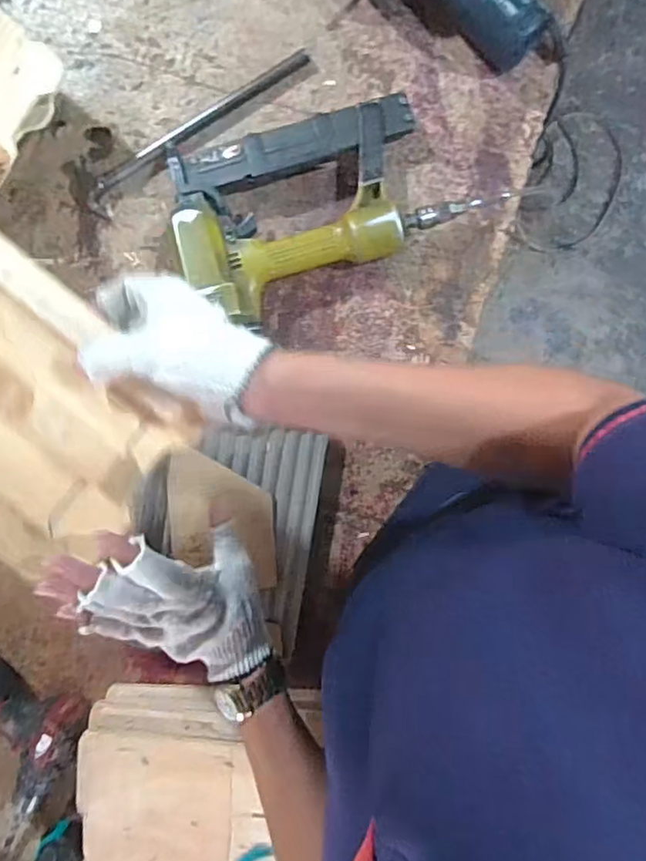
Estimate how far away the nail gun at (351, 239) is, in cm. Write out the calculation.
Opposite edges: (175, 249), (415, 120)
Actual size ≈ 30.2 cm
Size in the image = sqrt((415 - 175)^2 + (249 - 120)^2) = 272 px
Focal length ≈ 580 px
Distance = focal length * actual size / size in the image = 580 * 30.2 / 272 = 64.4 cm
